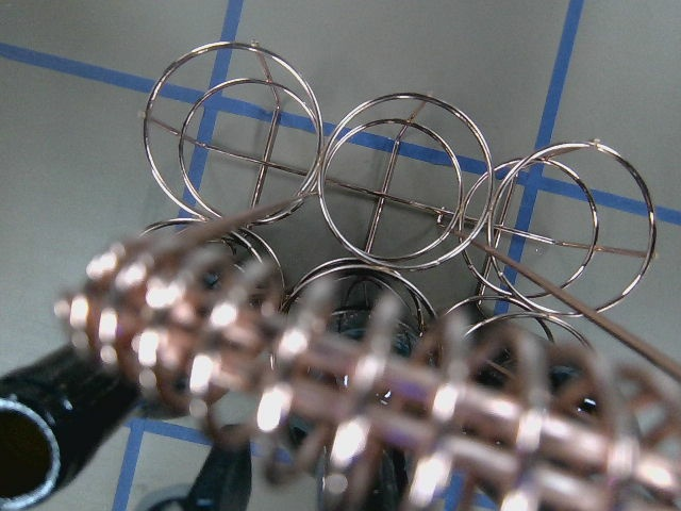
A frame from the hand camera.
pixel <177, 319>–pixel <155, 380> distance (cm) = 1.9
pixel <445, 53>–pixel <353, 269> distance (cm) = 16.5
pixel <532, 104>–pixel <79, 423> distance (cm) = 33.7
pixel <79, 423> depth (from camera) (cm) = 11.0
